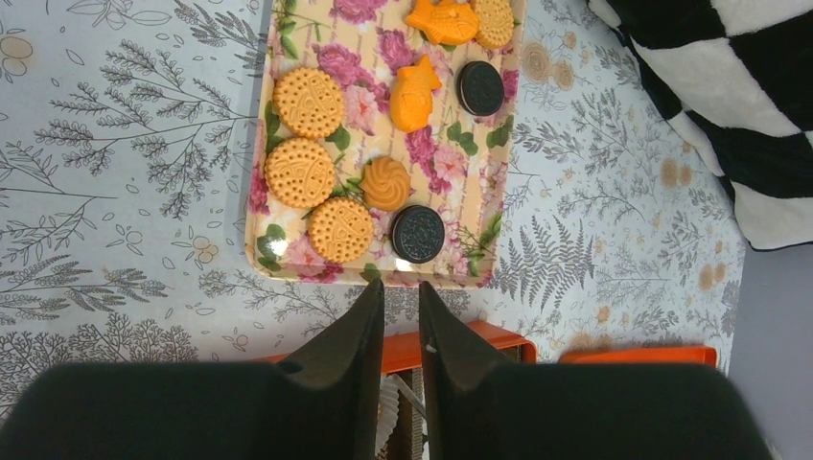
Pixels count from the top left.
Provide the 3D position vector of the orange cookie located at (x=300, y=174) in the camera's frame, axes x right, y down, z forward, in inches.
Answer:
(-2.9, -1.6, 11.0)
